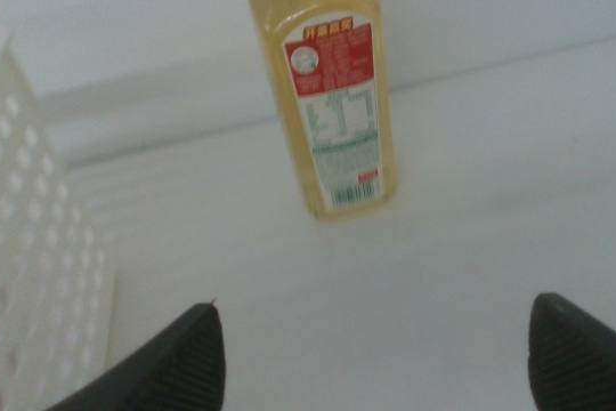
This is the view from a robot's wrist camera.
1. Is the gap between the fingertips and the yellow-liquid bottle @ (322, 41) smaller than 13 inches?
yes
